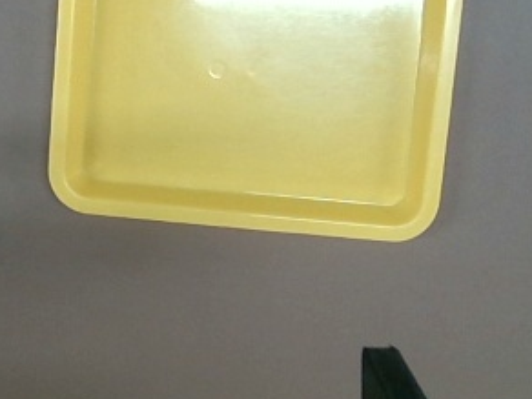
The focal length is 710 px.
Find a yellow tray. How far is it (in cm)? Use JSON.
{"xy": [252, 75], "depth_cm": 61.3}
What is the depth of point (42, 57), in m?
0.621
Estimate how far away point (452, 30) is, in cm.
57.7
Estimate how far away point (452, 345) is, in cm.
62.4
